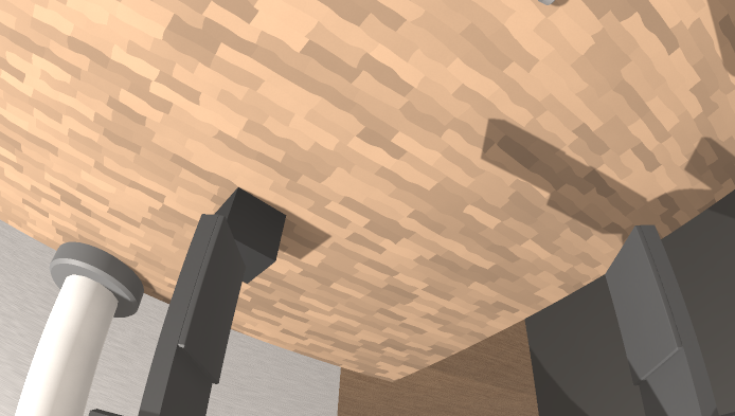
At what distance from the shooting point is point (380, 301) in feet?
1.12

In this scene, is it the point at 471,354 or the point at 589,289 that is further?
the point at 471,354

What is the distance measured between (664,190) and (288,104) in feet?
0.76

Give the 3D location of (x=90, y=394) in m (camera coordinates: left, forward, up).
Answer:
(0.302, 0.388, -0.200)

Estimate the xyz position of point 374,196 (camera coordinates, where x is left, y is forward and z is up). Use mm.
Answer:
(-4, 256, 7)

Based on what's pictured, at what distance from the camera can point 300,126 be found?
22.2cm

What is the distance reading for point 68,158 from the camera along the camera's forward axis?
0.805ft

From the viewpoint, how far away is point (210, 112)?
0.22m

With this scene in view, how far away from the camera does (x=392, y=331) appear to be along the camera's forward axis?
37.9cm

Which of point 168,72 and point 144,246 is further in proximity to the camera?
point 144,246

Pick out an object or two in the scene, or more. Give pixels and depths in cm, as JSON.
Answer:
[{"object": "cube", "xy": [253, 231], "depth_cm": 24.8}]

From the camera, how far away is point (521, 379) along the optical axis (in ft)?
7.04

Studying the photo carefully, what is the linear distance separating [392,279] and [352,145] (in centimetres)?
12.5

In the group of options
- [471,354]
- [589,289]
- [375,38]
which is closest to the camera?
[375,38]

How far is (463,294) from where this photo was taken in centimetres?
32.9

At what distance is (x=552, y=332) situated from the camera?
65.2 centimetres

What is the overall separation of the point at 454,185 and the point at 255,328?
0.802 ft

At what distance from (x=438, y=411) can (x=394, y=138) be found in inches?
106.90
